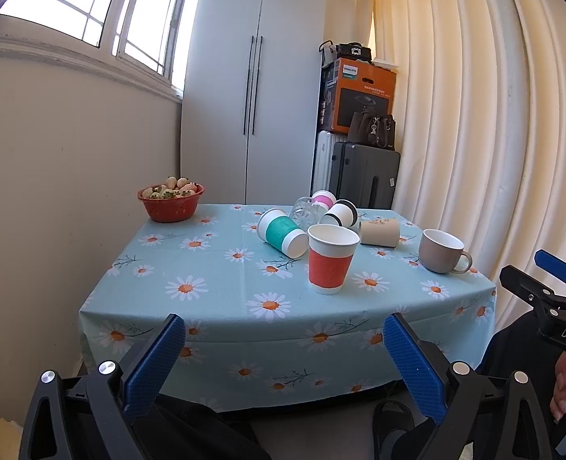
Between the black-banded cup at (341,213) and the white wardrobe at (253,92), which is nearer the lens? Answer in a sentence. It's the black-banded cup.
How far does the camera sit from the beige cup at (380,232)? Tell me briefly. 53.0 cm from the camera.
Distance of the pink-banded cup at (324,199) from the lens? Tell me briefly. Depth: 67.1 cm.
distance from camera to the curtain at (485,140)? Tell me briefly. Close to 79.0 cm.
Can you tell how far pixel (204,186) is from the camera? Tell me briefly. Roughly 182.2 cm.
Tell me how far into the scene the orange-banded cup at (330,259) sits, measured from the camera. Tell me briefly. Around 34.2 cm.
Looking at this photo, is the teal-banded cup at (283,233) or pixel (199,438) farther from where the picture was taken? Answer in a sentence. The teal-banded cup at (283,233) is farther.
